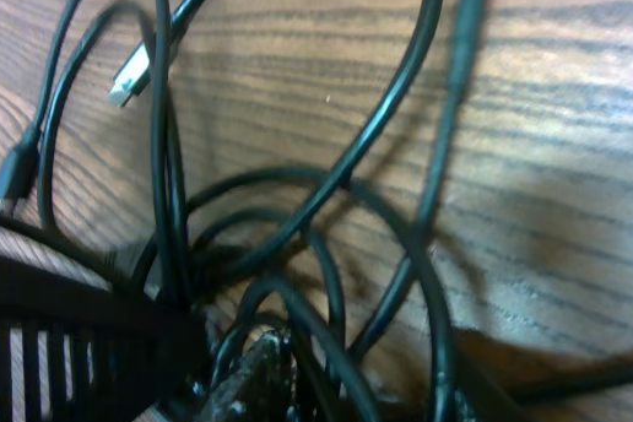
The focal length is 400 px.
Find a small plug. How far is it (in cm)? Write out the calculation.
Location: (14, 183)
Opposite edges: (2, 164), (33, 180)
Span in the image = sqrt((33 - 2)^2 + (180 - 164)^2) = 35 px
Real span ≈ 1.7 cm
Distance = focal length * real span / span in the image = 400 * 1.7 / 35 = 19.4 cm
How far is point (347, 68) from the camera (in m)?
0.126
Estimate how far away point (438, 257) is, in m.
0.104
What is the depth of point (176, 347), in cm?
11.8
